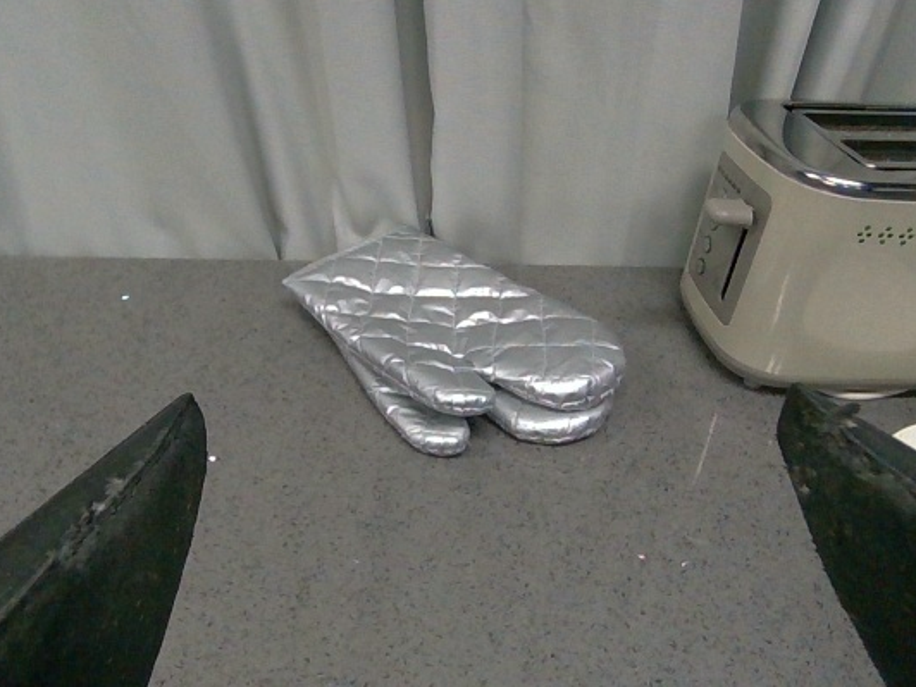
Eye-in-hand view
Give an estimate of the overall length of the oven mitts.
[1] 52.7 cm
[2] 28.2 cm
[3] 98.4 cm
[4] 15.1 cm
[2] 28.2 cm
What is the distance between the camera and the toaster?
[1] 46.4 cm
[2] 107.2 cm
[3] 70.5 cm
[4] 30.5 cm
[1] 46.4 cm
